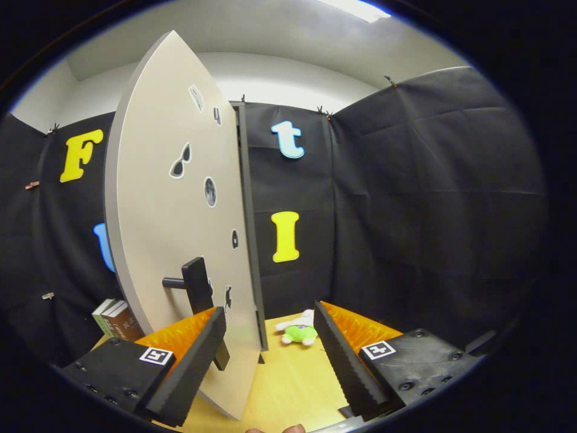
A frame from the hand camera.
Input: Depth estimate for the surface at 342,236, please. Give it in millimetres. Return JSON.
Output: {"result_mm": 1089}
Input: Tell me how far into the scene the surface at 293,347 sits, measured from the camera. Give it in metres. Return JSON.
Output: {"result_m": 0.588}
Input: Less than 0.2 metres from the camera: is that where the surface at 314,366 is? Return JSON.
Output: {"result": false}
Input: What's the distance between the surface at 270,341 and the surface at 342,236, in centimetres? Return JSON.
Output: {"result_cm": 73.4}
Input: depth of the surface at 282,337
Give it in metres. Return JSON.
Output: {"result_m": 0.622}
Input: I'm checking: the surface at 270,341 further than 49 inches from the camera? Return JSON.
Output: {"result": false}
